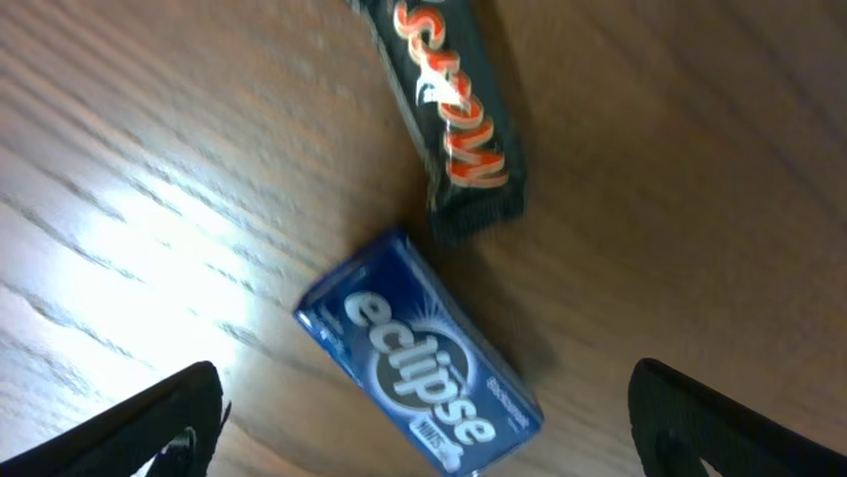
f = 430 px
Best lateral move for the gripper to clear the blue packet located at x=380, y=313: right.
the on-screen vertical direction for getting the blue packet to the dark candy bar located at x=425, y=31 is up
